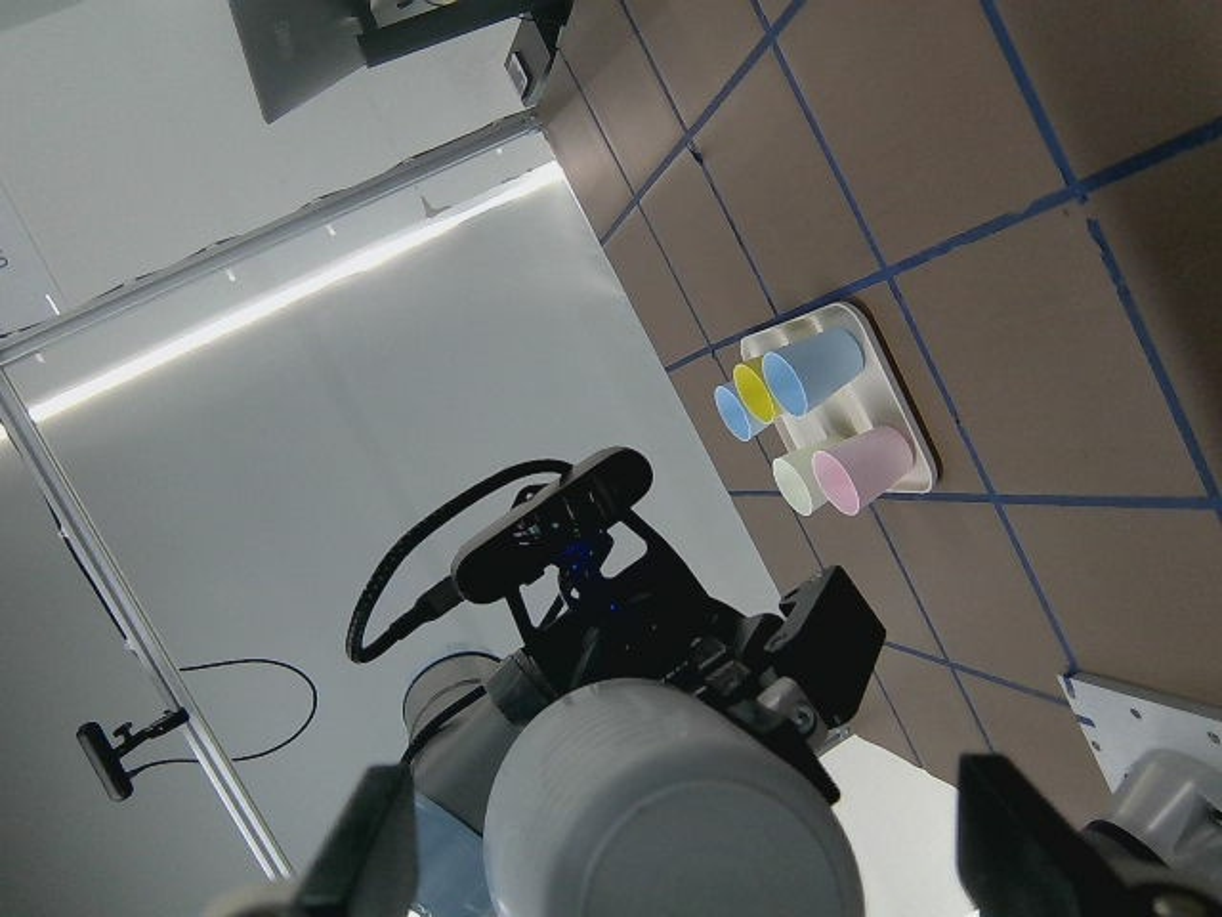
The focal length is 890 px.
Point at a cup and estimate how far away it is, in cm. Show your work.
Location: (854, 469)
Edges: (824, 492), (900, 431)
Span in pixels = sqrt((900 - 824)^2 + (492 - 431)^2) = 97 px
Real span: about 10.0 cm
Distance = focal length * real span / span in pixels = 890 * 10.0 / 97 = 91.8 cm
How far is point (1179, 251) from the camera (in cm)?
54.0
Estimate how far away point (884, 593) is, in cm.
115.4
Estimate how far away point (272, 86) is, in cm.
121.2
